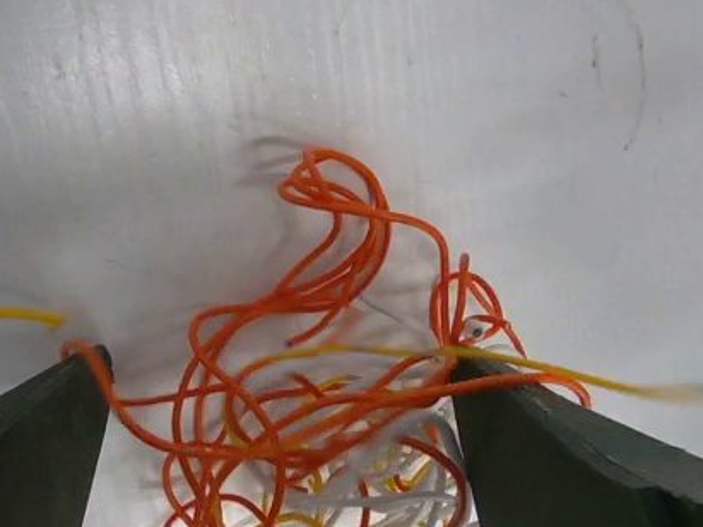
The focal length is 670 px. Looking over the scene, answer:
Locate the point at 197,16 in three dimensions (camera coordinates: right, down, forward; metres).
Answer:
(-0.031, -0.049, 0.133)

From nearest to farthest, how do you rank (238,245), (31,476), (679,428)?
(31,476)
(238,245)
(679,428)

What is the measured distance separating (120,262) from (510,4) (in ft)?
0.364

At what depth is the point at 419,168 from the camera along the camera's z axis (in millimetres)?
169

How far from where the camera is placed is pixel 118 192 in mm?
135

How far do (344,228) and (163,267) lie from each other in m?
0.045

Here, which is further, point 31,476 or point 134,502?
point 134,502

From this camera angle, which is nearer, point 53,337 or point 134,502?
point 53,337

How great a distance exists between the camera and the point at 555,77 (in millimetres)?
181

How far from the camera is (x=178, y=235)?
144 mm

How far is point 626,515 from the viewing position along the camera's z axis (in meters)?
0.075

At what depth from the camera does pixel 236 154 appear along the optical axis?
0.145m

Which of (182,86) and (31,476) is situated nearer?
(31,476)

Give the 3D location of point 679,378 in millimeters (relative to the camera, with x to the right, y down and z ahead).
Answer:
(116, 41, 249)

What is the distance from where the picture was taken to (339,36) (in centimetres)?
14.9

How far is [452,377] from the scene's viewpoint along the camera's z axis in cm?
15.2

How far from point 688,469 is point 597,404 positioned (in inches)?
6.09

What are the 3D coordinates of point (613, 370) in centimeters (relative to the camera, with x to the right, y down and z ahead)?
(8.6, 3.6, 23.0)

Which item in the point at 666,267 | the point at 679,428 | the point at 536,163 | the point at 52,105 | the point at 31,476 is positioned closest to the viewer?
the point at 31,476

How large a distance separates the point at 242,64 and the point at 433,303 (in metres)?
0.082

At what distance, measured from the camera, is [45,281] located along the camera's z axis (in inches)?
5.23

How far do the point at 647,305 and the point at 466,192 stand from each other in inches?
3.51

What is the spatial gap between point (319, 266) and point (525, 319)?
2.88 inches
